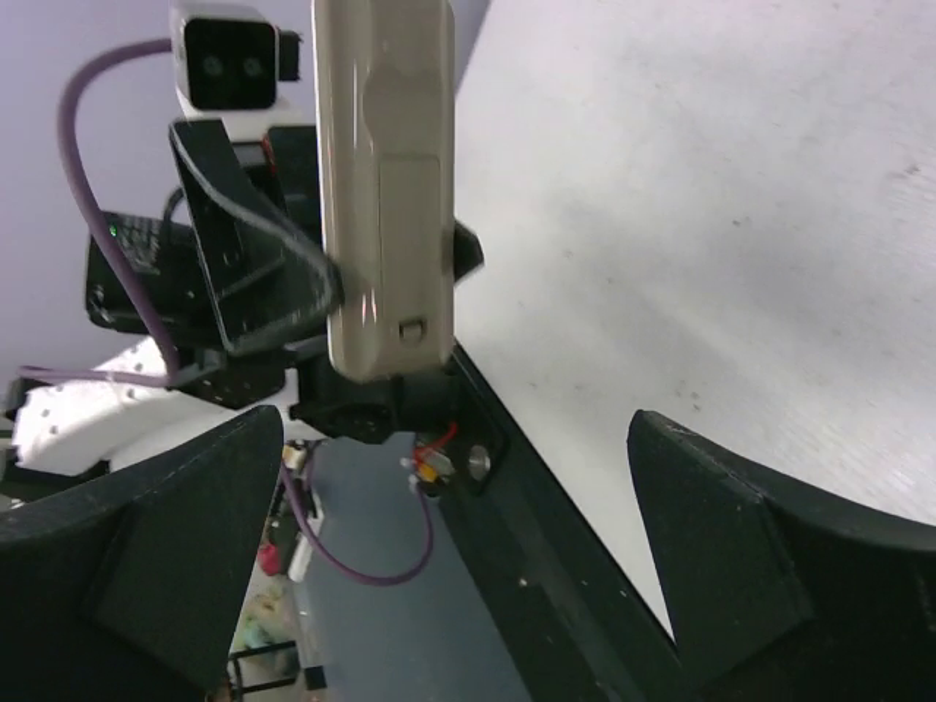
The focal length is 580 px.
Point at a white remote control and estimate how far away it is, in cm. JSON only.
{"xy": [385, 57], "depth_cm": 18.5}
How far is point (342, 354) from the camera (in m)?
0.208
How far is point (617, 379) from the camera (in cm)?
38.8
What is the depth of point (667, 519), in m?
0.121
